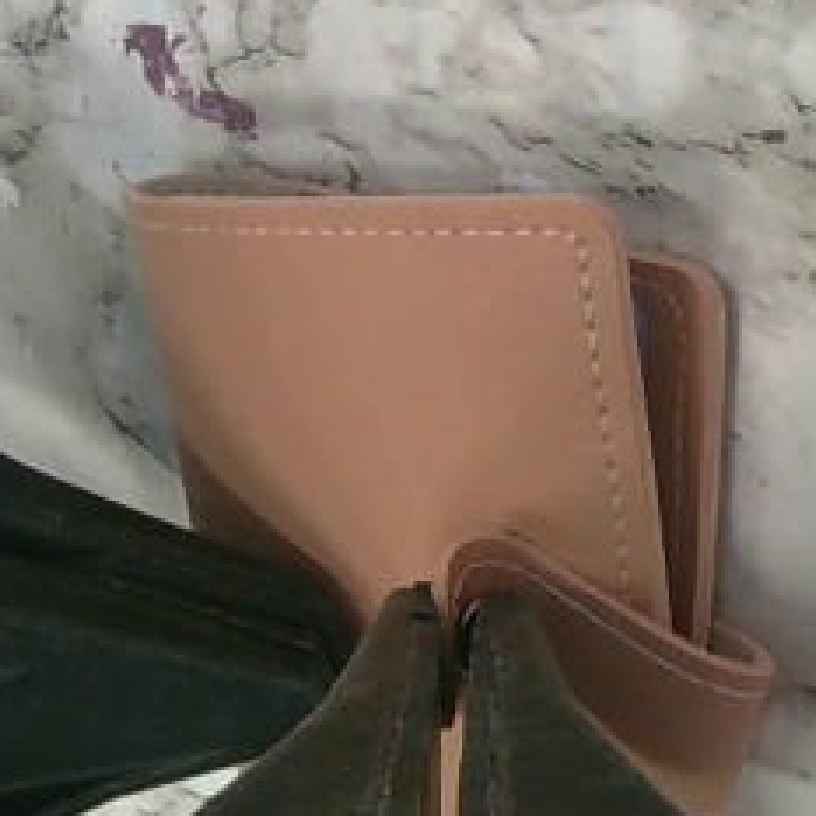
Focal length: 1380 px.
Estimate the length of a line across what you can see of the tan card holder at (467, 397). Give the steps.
Real span ≈ 7.9 cm
Edges: (131, 212), (715, 551)
Apparent span = √((715 − 131)² + (551 − 212)²) = 675 px
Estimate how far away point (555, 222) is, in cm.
13.2
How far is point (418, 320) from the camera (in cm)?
14.3
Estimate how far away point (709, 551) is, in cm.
14.7
